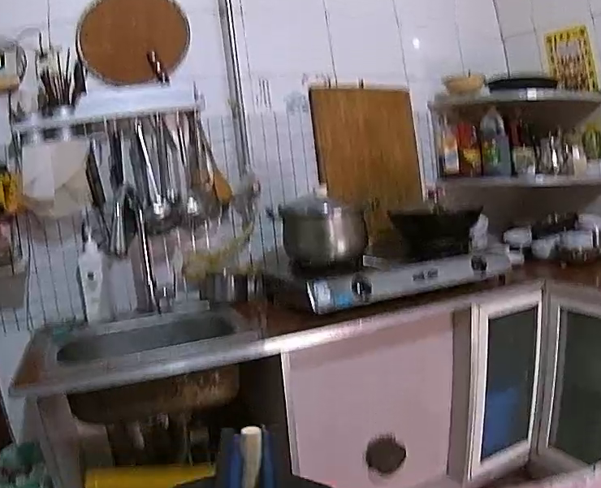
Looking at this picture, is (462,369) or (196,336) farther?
(462,369)

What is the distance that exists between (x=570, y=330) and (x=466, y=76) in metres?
1.03

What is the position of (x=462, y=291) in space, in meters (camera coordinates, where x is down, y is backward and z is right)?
(0.125, -1.385, 0.467)

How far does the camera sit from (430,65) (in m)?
1.96

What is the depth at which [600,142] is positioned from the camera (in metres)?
1.71

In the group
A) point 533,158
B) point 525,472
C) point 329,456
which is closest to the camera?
point 329,456

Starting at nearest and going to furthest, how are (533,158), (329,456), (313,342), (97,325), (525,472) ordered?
(313,342) → (329,456) → (97,325) → (525,472) → (533,158)

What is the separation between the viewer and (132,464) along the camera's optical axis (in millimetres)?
1457

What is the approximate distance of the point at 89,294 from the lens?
1.41m

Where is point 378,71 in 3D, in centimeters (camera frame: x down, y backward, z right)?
(-67.3, -185.9, 30.9)

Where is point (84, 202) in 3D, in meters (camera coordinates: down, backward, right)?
(-0.135, -1.382, -0.631)

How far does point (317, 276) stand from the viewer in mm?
1299

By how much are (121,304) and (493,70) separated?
188.4cm

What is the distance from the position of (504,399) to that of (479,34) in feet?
5.24

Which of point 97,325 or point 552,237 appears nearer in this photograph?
point 97,325

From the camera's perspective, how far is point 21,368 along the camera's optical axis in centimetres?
100.8

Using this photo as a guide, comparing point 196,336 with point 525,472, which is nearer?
point 196,336

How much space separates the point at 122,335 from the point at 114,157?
55.1cm

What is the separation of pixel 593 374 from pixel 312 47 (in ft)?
4.76

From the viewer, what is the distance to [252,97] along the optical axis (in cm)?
165.1

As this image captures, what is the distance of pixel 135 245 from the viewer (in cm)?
148.3

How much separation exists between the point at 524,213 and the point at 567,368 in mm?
883

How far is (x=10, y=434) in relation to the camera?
1.38m
